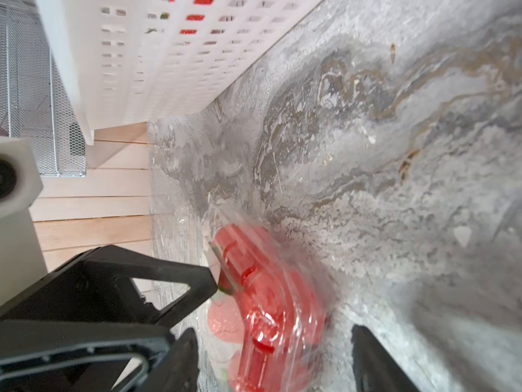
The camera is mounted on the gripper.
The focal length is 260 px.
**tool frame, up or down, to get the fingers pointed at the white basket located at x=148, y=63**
Shift up.

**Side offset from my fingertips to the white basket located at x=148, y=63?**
Probably 7.0 cm to the left.

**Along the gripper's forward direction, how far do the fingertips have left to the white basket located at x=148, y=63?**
8.9 cm forward.

